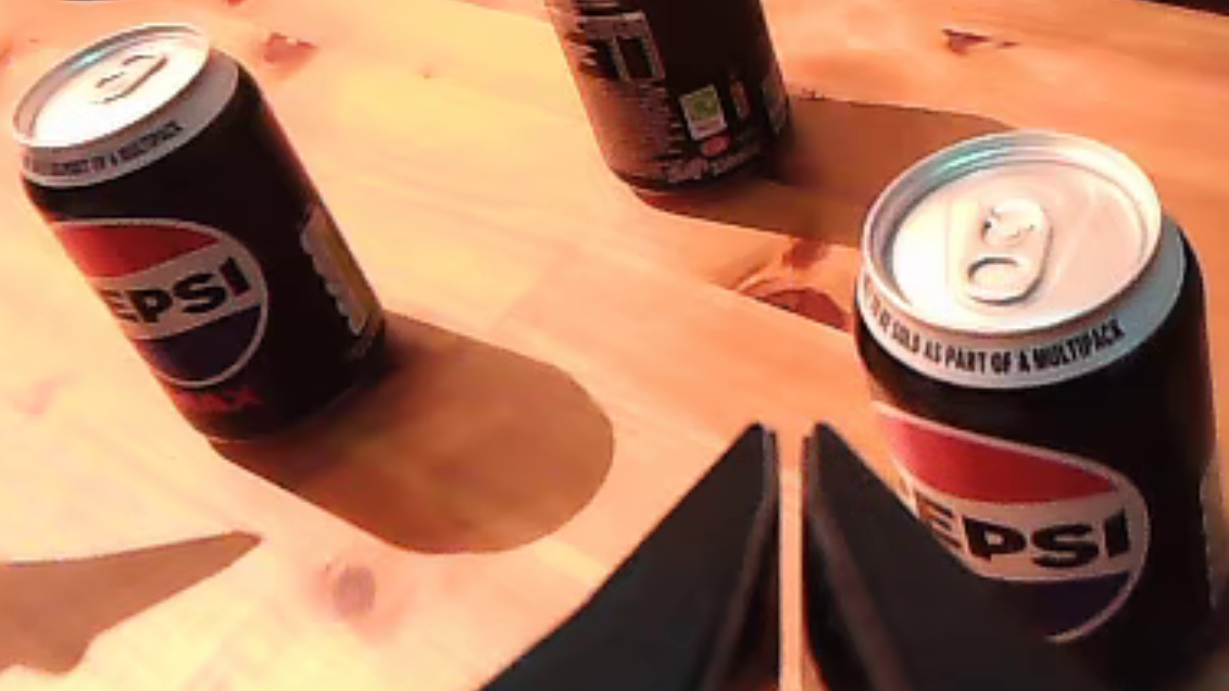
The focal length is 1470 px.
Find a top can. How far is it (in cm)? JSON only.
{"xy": [1021, 259], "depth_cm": 26.2}
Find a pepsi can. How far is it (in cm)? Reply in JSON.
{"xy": [1028, 330], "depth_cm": 24.8}
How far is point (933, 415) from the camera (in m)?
0.261
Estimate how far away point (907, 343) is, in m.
0.260
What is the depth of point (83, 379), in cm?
48.5
